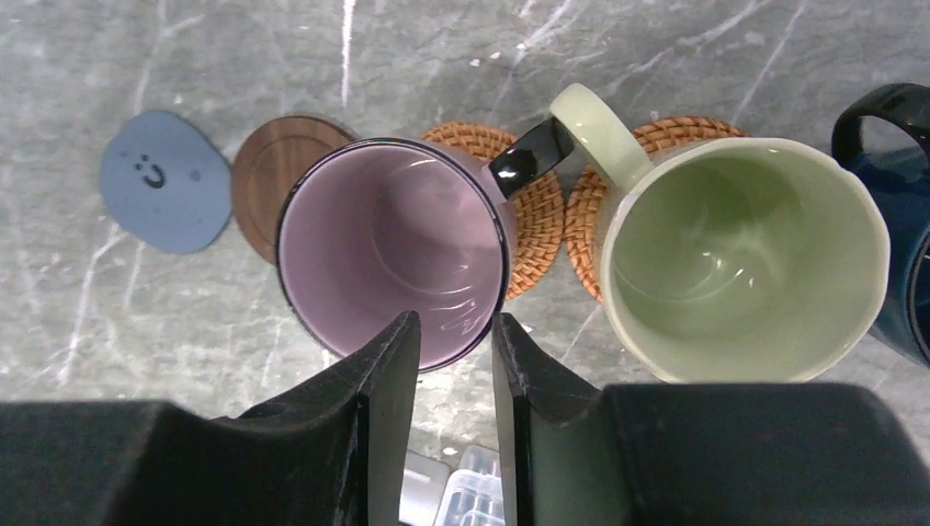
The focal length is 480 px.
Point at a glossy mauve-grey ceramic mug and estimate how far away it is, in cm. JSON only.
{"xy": [398, 225], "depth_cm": 23.5}
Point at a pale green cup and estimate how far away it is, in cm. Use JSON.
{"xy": [740, 252], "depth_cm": 22.9}
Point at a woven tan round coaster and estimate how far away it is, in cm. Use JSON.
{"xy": [483, 139], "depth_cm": 24.6}
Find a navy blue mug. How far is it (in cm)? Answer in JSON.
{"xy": [893, 172], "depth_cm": 18.1}
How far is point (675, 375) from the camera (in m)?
0.161
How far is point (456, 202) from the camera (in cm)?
23.6
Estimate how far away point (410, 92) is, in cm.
25.1
